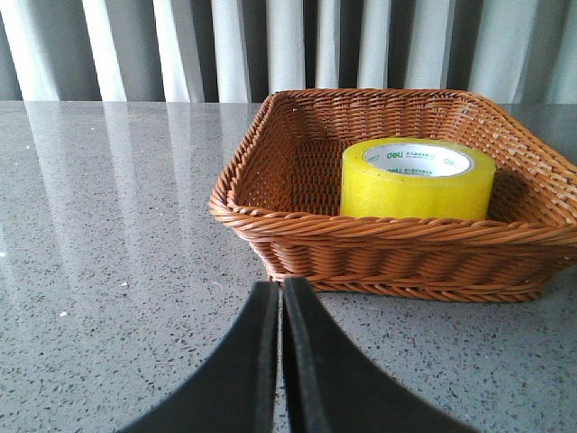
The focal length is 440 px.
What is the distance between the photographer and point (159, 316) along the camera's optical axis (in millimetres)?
277

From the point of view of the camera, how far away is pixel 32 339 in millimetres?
261

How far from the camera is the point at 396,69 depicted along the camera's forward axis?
73.4 cm

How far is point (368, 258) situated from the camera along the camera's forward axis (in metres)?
0.265

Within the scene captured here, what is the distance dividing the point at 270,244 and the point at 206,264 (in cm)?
8.0

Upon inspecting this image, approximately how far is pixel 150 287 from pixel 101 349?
57 millimetres

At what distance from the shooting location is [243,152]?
35.5cm

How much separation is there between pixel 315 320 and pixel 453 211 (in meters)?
0.240

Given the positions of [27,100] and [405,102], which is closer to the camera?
[405,102]

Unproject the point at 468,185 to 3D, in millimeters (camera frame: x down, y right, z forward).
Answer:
(-8, 121, 300)

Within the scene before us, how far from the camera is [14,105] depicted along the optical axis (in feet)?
2.464

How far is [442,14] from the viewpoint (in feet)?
2.180

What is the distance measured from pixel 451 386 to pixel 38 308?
252 millimetres

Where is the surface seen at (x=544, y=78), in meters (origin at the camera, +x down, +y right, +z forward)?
(-0.186, 0.404, 0.705)

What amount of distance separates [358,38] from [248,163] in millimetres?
465

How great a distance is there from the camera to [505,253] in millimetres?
244

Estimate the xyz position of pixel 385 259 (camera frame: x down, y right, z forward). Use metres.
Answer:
(0.038, 0.058, 0.265)

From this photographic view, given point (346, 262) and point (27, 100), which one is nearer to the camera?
point (346, 262)

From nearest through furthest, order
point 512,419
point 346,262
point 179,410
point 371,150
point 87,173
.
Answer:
1. point 179,410
2. point 512,419
3. point 346,262
4. point 371,150
5. point 87,173

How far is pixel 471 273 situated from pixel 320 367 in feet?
0.732

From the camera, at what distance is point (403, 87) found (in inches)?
29.01

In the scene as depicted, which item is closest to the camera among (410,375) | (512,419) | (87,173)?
(512,419)
